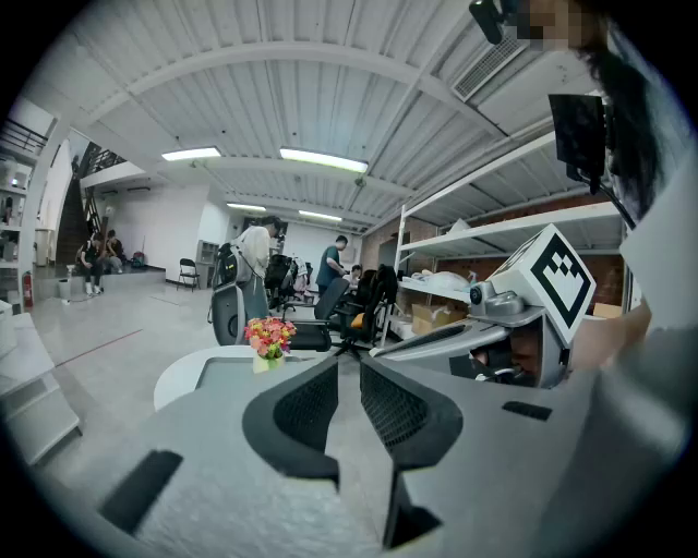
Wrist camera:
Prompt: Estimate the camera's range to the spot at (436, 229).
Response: The depth is 205.7 centimetres.

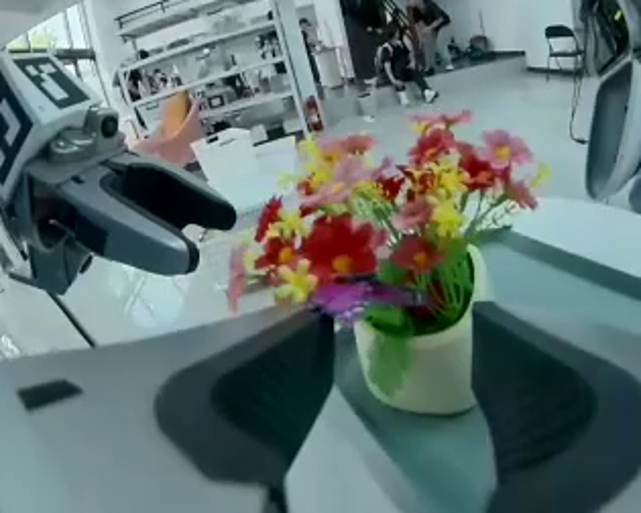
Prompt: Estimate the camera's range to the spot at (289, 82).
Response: The depth is 309.7 centimetres.

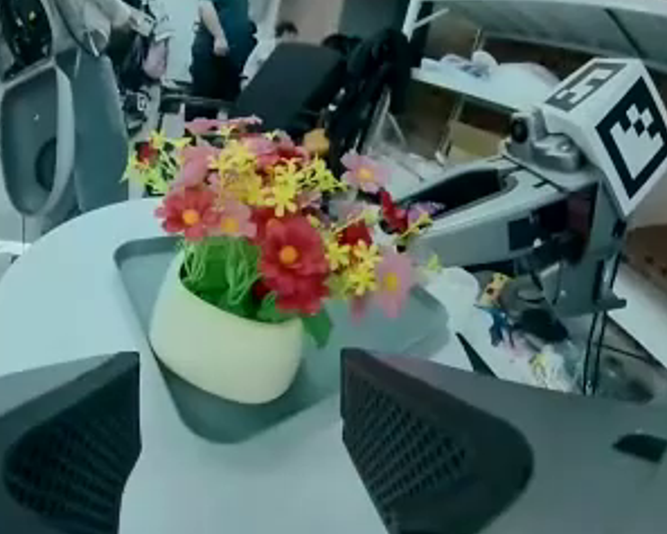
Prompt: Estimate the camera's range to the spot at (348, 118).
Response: The depth is 156.8 centimetres.

